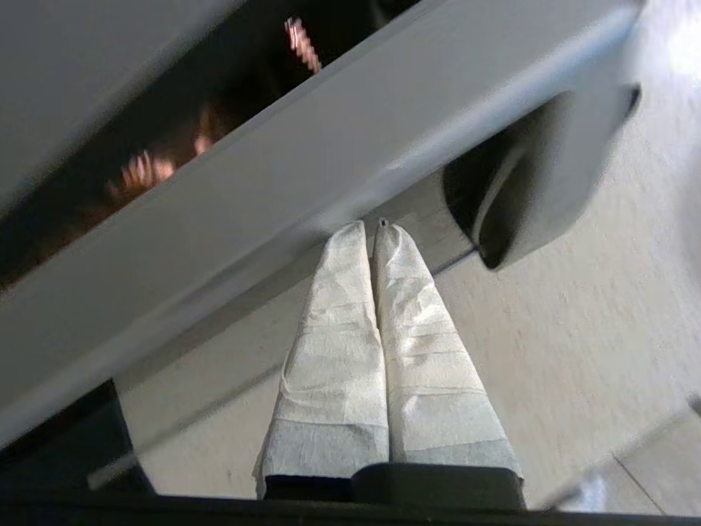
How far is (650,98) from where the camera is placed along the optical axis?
0.361 m

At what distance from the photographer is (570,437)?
345 millimetres

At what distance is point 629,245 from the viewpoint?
1.155 ft

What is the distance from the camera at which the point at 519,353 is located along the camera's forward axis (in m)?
0.358

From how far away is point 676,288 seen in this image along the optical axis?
344 mm

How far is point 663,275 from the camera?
34.6cm

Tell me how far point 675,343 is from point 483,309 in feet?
0.424

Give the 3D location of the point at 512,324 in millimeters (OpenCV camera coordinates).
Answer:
(121, 46, 361)

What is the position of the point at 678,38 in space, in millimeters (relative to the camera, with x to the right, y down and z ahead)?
(243, -167, 363)

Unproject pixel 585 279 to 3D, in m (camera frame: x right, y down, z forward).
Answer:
(0.171, 0.012, 0.355)

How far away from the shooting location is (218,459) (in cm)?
39.5

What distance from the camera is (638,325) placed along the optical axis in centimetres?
34.5

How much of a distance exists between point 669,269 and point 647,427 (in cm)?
11.1

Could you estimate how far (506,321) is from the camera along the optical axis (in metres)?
0.362

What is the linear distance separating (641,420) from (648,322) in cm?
6.8

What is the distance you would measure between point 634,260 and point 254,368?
30.2 centimetres

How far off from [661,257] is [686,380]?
0.086 metres

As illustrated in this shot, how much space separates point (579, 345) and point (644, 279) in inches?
2.56
